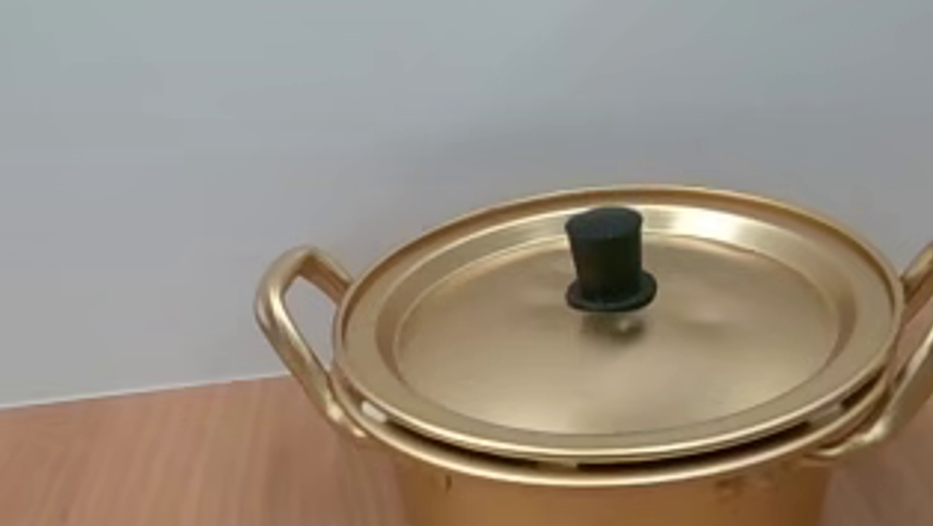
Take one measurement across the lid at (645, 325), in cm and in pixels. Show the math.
Actual size ≈ 16.4 cm
Edges: (337, 325), (898, 325)
Size in pixels = 898 - 337 = 561 px
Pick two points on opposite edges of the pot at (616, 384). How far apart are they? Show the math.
Actual size ≈ 16.8 cm
Edges: (319, 411), (916, 411)
Size in pixels = 916 - 319 = 597 px
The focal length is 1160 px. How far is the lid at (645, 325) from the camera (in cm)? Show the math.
Depth = focal length · actual size / size in pixels = 1160 · 16.4 / 561 = 33.9 cm
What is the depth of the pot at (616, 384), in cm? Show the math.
Depth = focal length · actual size / size in pixels = 1160 · 16.8 / 597 = 32.6 cm
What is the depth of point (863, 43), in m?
0.443
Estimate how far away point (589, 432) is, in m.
0.301
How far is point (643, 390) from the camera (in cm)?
31.2
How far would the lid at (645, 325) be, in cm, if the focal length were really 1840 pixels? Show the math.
Depth = focal length · actual size / size in pixels = 1840 · 16.4 / 561 = 53.8 cm
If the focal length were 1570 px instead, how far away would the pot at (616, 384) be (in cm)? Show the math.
Depth = focal length · actual size / size in pixels = 1570 · 16.8 / 597 = 44.2 cm
